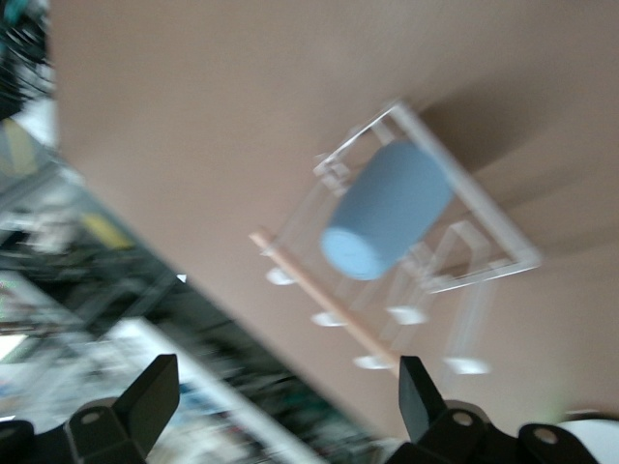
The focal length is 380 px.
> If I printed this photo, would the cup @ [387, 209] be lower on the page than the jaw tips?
nope
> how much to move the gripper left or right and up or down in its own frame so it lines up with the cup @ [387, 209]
63 mm right / 72 mm up
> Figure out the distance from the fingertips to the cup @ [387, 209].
144 mm
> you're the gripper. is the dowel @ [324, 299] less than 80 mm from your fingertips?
nope
